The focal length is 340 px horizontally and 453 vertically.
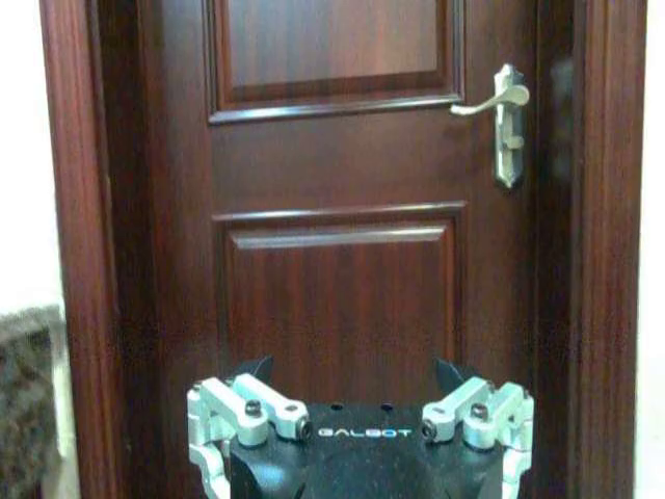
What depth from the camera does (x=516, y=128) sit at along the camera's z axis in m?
0.543

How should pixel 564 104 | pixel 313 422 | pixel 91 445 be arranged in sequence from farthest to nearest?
pixel 91 445
pixel 564 104
pixel 313 422

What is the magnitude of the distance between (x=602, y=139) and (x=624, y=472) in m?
0.337

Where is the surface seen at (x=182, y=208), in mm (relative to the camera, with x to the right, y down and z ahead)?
(-281, -60, 604)

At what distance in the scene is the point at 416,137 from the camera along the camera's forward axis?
0.571m

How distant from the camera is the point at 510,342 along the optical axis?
1.895 ft

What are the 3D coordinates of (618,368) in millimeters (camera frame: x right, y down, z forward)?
(377, 117, 452)

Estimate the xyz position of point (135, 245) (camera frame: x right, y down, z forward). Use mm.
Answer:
(-342, -9, 564)

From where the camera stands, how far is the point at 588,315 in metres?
0.459

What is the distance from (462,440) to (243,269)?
0.527 meters

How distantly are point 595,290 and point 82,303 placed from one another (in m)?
0.742

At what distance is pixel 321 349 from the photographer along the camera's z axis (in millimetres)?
604

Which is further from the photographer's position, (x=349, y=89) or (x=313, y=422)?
(x=349, y=89)

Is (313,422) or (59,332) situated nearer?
(313,422)

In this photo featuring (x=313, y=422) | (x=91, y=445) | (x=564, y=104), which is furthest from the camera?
(x=91, y=445)

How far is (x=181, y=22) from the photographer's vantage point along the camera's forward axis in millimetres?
588

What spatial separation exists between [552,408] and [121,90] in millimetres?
779

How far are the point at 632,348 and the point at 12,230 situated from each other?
896 millimetres

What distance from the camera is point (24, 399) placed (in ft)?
1.563

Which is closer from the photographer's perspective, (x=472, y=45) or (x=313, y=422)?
(x=313, y=422)

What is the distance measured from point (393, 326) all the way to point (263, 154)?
32.2 centimetres

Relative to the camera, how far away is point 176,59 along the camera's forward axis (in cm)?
59.2

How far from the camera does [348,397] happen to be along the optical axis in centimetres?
60.4
